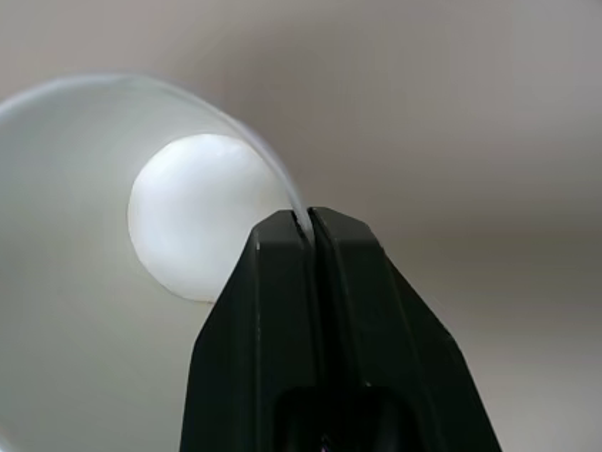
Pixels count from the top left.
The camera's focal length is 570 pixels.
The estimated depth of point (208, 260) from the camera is 6.1 inches.
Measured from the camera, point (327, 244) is 3.1 inches away.
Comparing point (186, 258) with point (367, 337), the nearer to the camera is point (367, 337).
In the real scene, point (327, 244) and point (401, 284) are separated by 0.5 inches, point to point.
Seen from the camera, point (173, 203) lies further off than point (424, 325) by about 3.4 inches.
